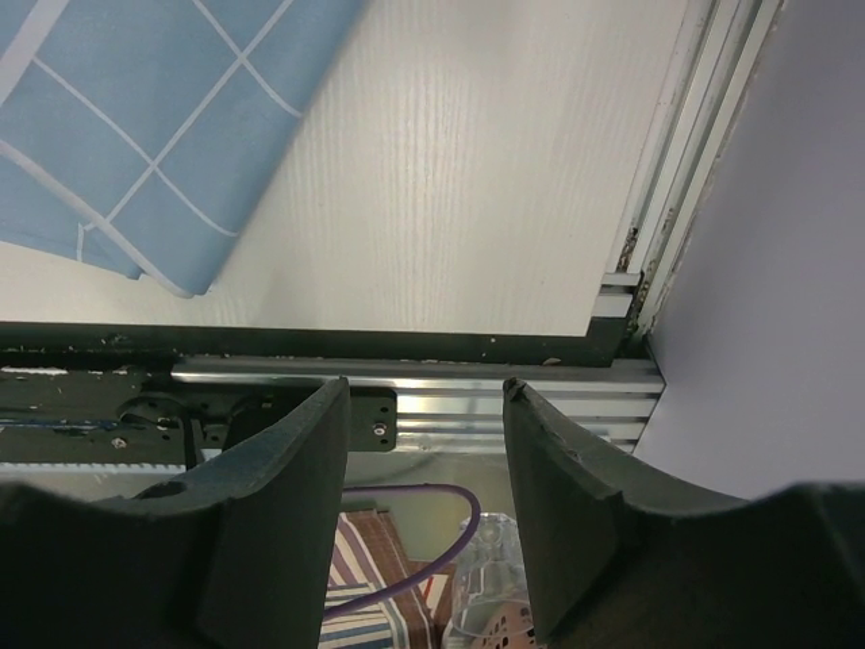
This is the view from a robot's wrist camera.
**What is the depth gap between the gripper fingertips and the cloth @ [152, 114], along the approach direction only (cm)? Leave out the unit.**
18.2

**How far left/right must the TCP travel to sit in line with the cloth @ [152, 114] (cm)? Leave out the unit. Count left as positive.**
14.6

